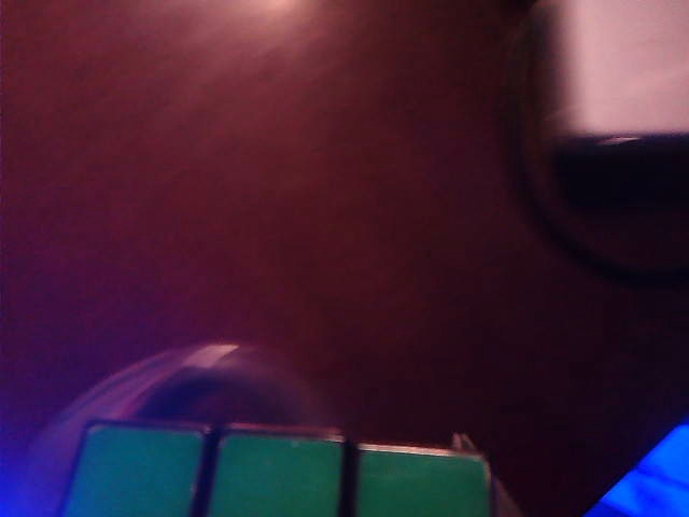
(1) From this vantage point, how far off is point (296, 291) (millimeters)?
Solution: The camera is 216 mm from point (296, 291).
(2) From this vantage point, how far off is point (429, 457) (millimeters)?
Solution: The camera is 80 mm from point (429, 457).
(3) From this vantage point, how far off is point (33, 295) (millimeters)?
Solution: The camera is 194 mm from point (33, 295).
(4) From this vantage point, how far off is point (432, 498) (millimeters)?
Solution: The camera is 76 mm from point (432, 498).
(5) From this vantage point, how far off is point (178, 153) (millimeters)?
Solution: The camera is 213 mm from point (178, 153).
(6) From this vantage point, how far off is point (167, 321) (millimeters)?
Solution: The camera is 203 mm from point (167, 321).
